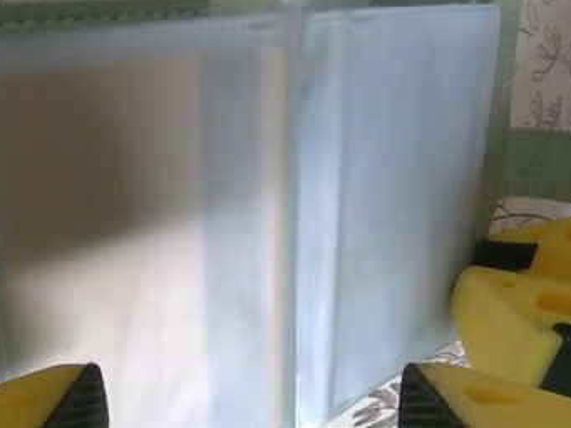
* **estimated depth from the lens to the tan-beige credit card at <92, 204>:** 10.5 cm
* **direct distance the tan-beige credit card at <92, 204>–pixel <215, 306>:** 3.5 cm
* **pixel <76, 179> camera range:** 10.2 cm
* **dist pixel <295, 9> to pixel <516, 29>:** 8.8 cm
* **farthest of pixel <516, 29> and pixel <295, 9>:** Pixel <516, 29>
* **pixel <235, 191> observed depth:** 12.4 cm
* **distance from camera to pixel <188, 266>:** 12.2 cm
